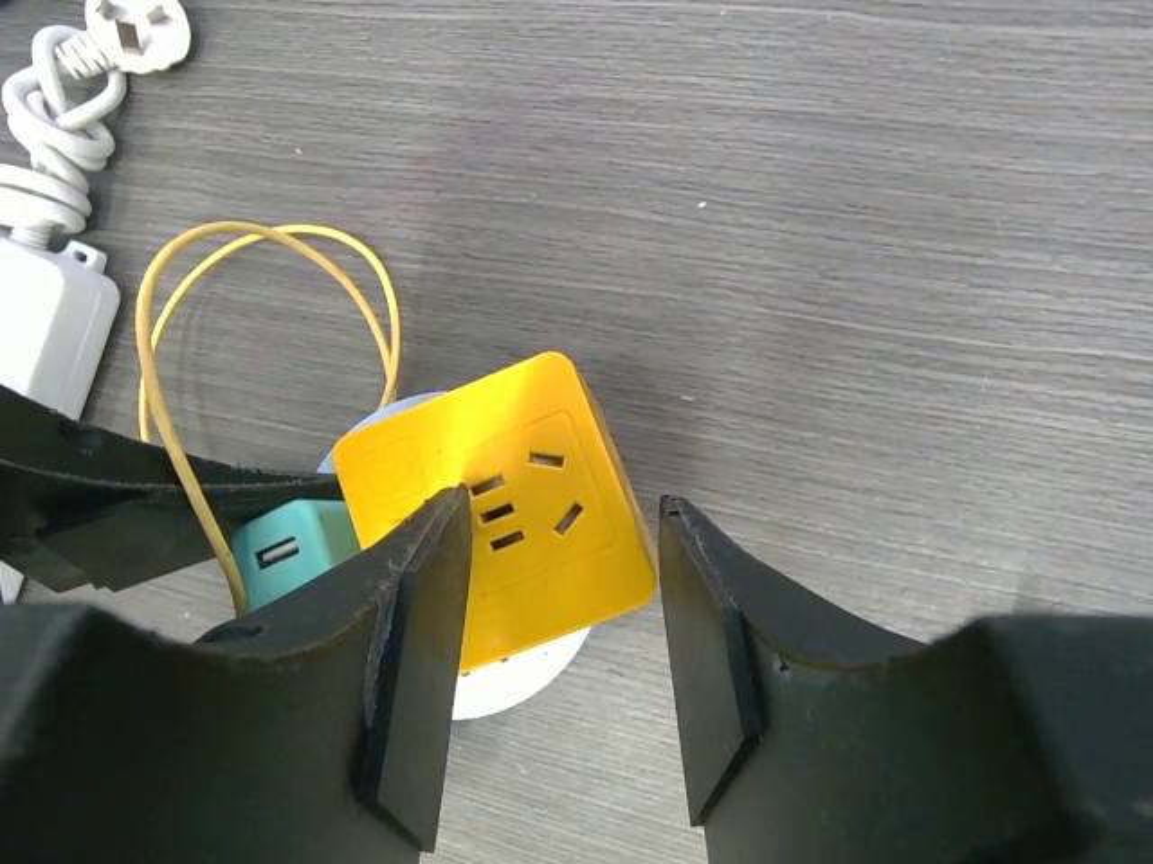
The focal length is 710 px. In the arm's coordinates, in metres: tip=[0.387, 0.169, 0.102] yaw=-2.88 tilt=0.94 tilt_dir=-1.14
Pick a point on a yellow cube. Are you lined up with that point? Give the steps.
Yellow cube: pixel (532, 495)
Where the gripper would land if it went straight down: (568, 515)
Error right in the image ≈ -0.008 m
Error up in the image ≈ 0.004 m
Image right, in the arm's axes = (cos(yaw), sin(yaw)) = (cos(-2.88), sin(-2.88)) = (-0.966, -0.259)
Image up, in the arm's axes = (-sin(yaw), cos(yaw)) = (0.259, -0.966)
Move = error right × image right + error up × image up = -0.008 × (-0.966, -0.259) + 0.004 × (0.259, -0.966) = (0.009, -0.002) m
New position = tip + move = (0.387, 0.169) + (0.009, -0.002) = (0.396, 0.167) m
Length of the move = √(0.009² + (-0.002)²) = 0.009 m
Lined up (within 0.02 m)? 0.009 < 0.02, so yes
